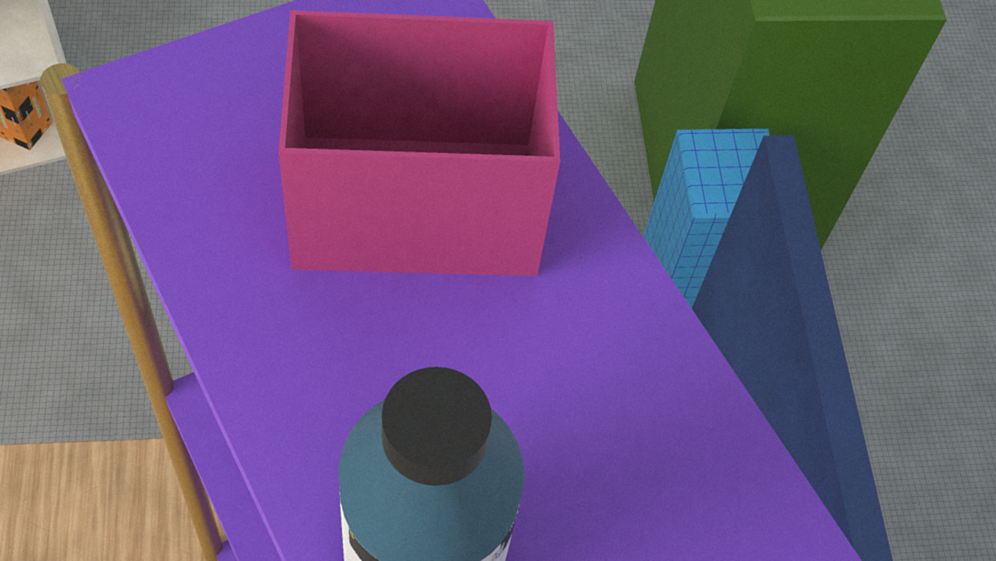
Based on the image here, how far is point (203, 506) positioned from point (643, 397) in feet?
1.85

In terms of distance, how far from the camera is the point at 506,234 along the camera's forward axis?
509mm

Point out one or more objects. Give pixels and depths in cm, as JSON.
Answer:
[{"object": "bin", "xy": [418, 110], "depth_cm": 54.4}]

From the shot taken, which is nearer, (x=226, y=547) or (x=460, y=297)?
(x=460, y=297)

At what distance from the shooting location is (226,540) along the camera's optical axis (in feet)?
3.57

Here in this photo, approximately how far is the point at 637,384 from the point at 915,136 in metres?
1.92

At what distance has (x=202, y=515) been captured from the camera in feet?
3.28

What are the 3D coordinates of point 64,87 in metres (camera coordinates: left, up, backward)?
(0.185, 0.082, -0.566)

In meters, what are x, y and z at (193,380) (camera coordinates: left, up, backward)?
(0.191, -0.062, -0.830)

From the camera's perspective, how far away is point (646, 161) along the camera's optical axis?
2.23 m

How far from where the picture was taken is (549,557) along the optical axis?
1.567 ft

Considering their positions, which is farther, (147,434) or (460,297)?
(147,434)

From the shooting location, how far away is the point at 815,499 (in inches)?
19.56

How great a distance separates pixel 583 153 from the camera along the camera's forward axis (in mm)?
569

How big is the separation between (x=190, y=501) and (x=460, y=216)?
55.4cm

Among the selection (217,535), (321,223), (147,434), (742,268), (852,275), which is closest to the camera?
(321,223)

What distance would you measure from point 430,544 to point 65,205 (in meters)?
1.85

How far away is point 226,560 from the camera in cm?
108.0
